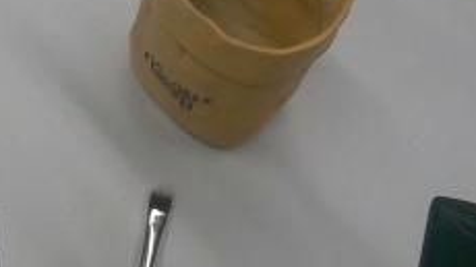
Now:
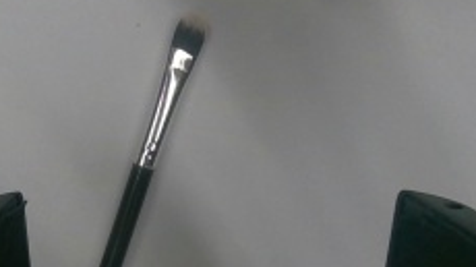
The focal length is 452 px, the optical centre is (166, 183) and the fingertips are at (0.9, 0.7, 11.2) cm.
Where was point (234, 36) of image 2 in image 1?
[193, 196]
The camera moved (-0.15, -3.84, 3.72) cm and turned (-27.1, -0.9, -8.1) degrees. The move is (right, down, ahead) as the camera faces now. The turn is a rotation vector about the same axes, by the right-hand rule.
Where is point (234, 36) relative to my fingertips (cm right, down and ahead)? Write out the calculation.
Match in image 1: (193, 196)
Lens distortion: small
With the camera's turn undone = (193, 196) rotated by (27.1, 0.9, 8.1) degrees = (218, -27)
Shift in y = -27 − 36 = -63 px
Pixels from centre = -27 − 183 = -210 px
Depth = (focal length × move down − pixels from centre × move ahead) / shift = (452 × (-3.84) − (-210) × 3.72) / (-63) = (-1735.68 − (-781.2)) / (-63) = -954.48 / (-63) = 15.2 cm
Right of the camera = (x − centre x) × depth / focal length = (234 − 166) × 15.2 / 452 = 2.3 cm
Down from the camera = (y − centre y) × depth / focal length = (36 − 183) × 15.2 / 452 = -4.9 cm
Offset = (right, down, depth) − fingertips = (2.3, -4.9, 15.2) − (0.9, 0.7, 11.2) = (1.4, -5.6, 4.0) cm
Would closing now pinch that exact spot? no
